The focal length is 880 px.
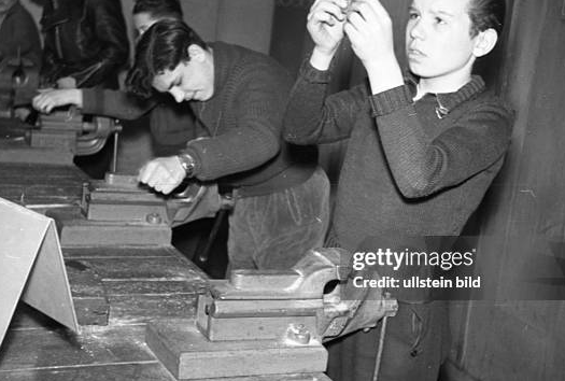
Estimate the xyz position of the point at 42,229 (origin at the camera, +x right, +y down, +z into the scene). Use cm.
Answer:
(-30, 5, 111)

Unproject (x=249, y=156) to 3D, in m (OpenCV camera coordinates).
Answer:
(-0.09, -0.09, 2.33)

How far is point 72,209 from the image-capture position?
7.19 ft

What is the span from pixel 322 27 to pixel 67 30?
3.16m

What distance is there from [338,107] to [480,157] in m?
0.40

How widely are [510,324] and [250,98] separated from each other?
129 centimetres

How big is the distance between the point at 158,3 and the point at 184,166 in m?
1.08

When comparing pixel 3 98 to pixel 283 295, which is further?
pixel 3 98

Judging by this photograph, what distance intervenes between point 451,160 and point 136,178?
103 centimetres

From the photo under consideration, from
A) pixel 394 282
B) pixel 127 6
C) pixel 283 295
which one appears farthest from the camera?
pixel 127 6

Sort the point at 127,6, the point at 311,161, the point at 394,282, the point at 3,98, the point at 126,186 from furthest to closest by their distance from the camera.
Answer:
the point at 127,6
the point at 3,98
the point at 311,161
the point at 126,186
the point at 394,282

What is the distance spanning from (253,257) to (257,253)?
0.07 feet

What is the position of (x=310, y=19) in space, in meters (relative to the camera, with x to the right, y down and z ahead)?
(0.05, -0.31, 1.58)

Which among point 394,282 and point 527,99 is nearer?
point 394,282

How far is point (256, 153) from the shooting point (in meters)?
2.34

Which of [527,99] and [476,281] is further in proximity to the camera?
[476,281]

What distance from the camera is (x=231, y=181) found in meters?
2.71

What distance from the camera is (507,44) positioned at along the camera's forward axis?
2.91m

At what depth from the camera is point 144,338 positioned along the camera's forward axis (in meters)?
1.44

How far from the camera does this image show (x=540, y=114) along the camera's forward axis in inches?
112

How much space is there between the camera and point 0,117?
3.84 metres

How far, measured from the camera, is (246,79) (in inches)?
99.5

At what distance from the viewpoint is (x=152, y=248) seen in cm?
204
